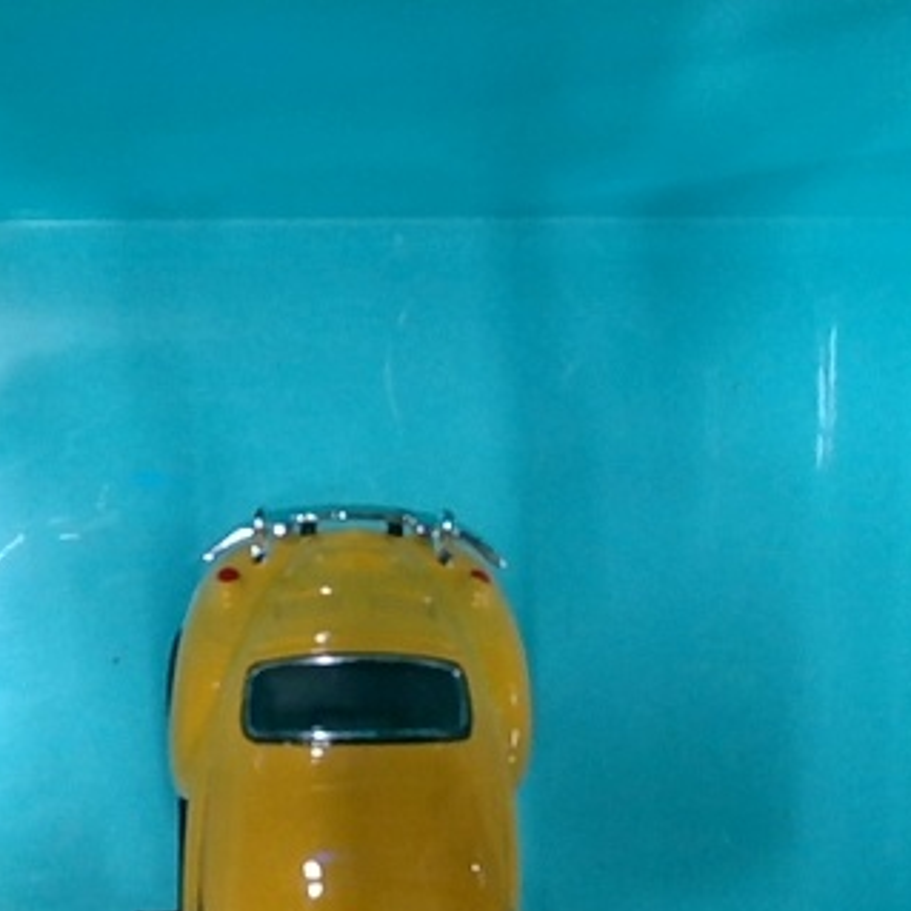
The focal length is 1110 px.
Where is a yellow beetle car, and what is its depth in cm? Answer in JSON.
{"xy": [349, 686], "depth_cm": 13.0}
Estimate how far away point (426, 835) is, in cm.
12.6
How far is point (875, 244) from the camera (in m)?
0.19
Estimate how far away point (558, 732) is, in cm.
19.0
